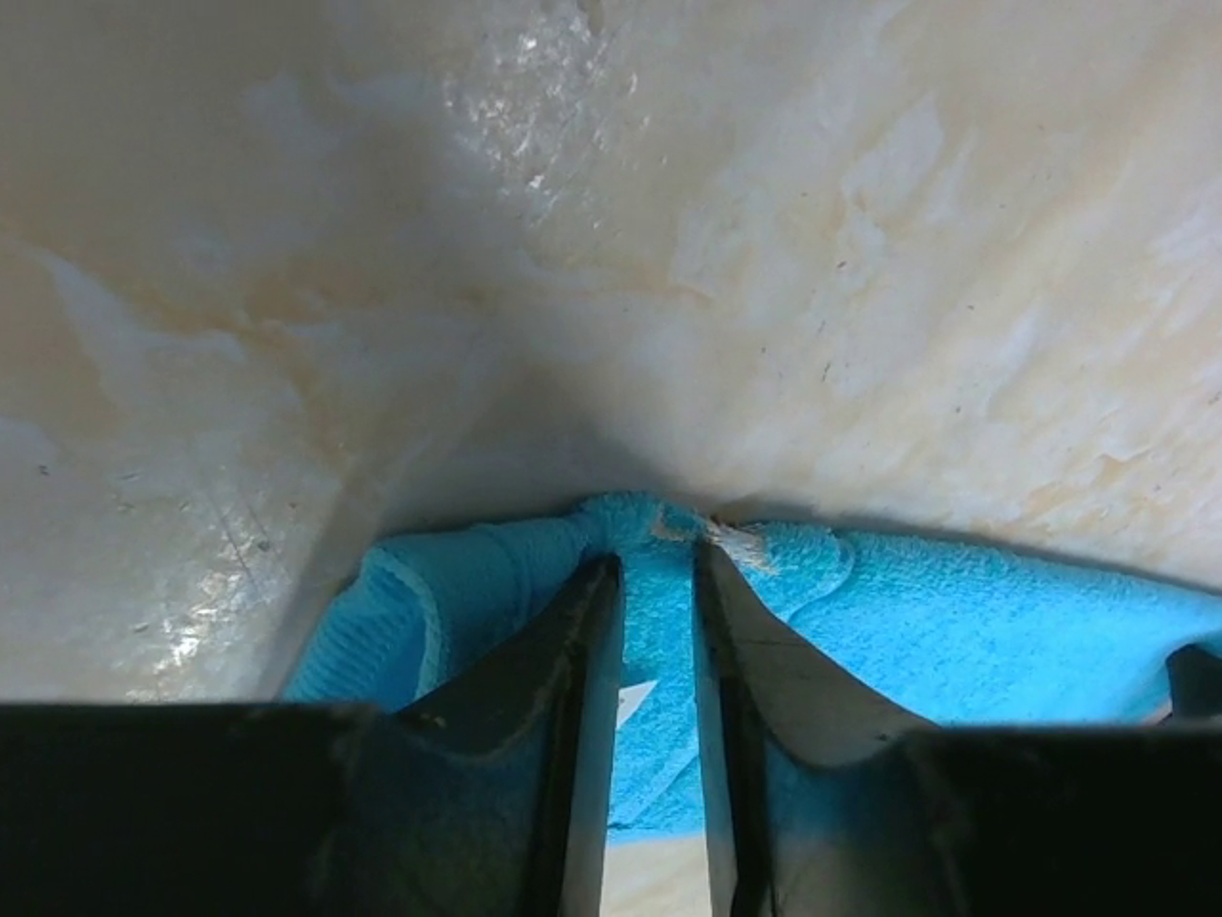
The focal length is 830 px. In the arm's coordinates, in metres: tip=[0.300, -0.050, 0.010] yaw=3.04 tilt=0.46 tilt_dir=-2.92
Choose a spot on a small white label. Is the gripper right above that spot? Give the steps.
Small white label: pixel (640, 696)
Spot straight below the gripper: (651, 565)
Gap right in the image: about -0.003 m
Gap up in the image: about -0.038 m
Image right, in the arm's axes = (cos(yaw), sin(yaw)) = (cos(3.04), sin(3.04)) = (-0.995, 0.101)
Image up, in the arm's axes = (-sin(yaw), cos(yaw)) = (-0.101, -0.995)
Move = gap right * image right + gap up * image up = -0.003 * (-0.995, 0.101) + (-0.038) * (-0.101, -0.995) = (0.007, 0.038) m
New position = tip + move = (0.300, -0.050) + (0.007, 0.038) = (0.307, -0.012) m
Length of the move = sqrt(0.007^2 + 0.038^2) = 0.039 m
Lined up (within 0.02 m)? 0.039 >= 0.02, so no
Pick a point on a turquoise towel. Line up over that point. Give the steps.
Turquoise towel: pixel (990, 635)
Spot straight below the gripper: (651, 565)
Gap right in the image: about 0.121 m
Gap up in the image: about -0.098 m
Image right, in the arm's axes = (cos(yaw), sin(yaw)) = (cos(3.04), sin(3.04)) = (-0.995, 0.101)
Image up, in the arm's axes = (-sin(yaw), cos(yaw)) = (-0.101, -0.995)
Move = gap right * image right + gap up * image up = 0.121 * (-0.995, 0.101) + (-0.098) * (-0.101, -0.995) = (-0.110, 0.110) m
New position = tip + move = (0.300, -0.050) + (-0.110, 0.110) = (0.190, 0.060) m
Length of the move = sqrt((-0.110)^2 + 0.110^2) = 0.156 m
Lined up before moving (within 0.02 m)? 0.156 >= 0.02, so no
